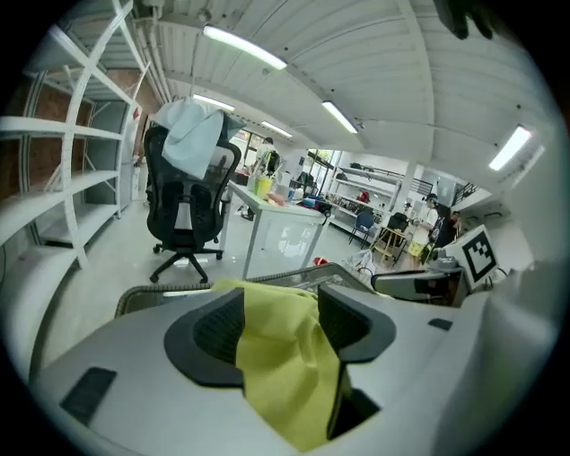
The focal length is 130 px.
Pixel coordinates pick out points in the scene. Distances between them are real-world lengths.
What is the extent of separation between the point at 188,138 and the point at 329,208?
2.767 ft

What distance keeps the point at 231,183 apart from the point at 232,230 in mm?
1097

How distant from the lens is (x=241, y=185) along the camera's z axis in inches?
38.02

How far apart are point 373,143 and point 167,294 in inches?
188.08

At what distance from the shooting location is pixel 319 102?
226.8cm

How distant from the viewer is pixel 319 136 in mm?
4135

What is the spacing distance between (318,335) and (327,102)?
2979mm

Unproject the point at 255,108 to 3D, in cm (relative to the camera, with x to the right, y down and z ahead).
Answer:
(-80.1, -329.0, 290.4)

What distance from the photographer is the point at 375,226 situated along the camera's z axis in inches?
120.84

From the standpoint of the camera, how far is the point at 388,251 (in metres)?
2.279

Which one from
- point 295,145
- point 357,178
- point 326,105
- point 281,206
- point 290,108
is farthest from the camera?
point 295,145

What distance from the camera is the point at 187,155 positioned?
0.448 m

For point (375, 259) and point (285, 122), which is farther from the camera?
point (285, 122)

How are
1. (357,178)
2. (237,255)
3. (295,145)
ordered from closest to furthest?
1. (237,255)
2. (357,178)
3. (295,145)

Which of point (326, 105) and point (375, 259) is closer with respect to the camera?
point (326, 105)

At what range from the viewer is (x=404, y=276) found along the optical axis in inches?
5.85

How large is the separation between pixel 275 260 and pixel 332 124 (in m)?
3.769

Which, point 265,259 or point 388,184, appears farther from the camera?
point 388,184

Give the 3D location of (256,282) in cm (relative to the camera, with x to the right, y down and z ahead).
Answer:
(-6.8, 13.0, 30.6)

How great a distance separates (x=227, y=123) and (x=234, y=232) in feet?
5.090

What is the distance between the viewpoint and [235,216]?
248.9 cm

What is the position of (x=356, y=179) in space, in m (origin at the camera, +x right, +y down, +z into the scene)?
(2.221, -1.498, 3.752)

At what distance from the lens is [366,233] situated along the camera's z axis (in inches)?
115.87
